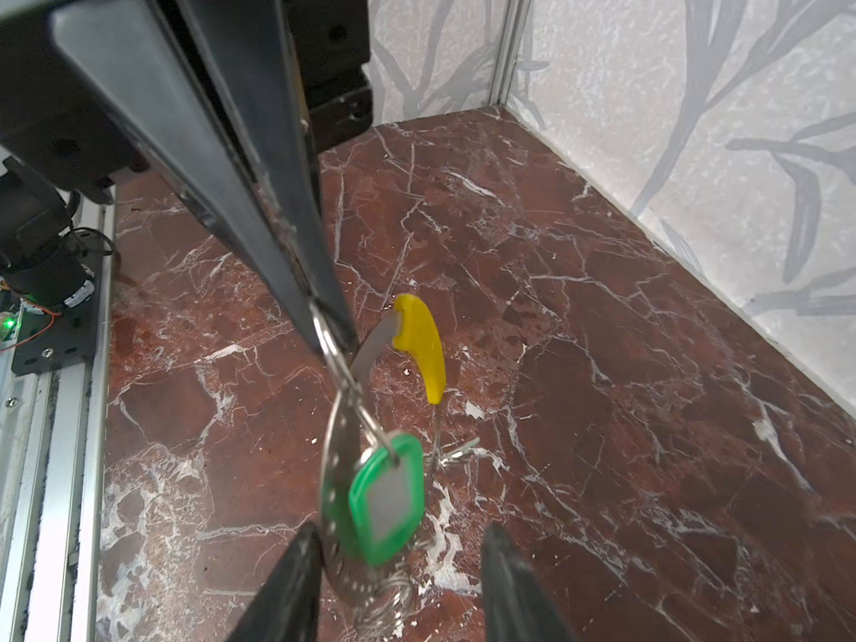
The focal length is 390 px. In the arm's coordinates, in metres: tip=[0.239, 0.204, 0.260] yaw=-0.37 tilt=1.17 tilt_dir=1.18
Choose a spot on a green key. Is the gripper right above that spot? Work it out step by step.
Green key: at (387, 501)
Spot straight below the gripper: (391, 544)
Offset right in the picture ≈ -0.002 m
Offset up in the picture ≈ 0.007 m
Picture right, in the arm's axes = (cos(yaw), sin(yaw)) = (cos(-0.37), sin(-0.37)) = (0.932, -0.362)
Picture up, in the arm's axes = (-sin(yaw), cos(yaw)) = (0.362, 0.932)
Move = offset right × picture right + offset up × picture up = -0.002 × (0.932, -0.362) + 0.007 × (0.362, 0.932) = (0.001, 0.007) m
Goal = tip + move = (0.239, 0.204) + (0.001, 0.007) = (0.240, 0.211) m
Distance to move = √(0.001² + 0.007²) = 0.007 m
Lined up (within 0.02 m)? 0.007 < 0.02, so yes
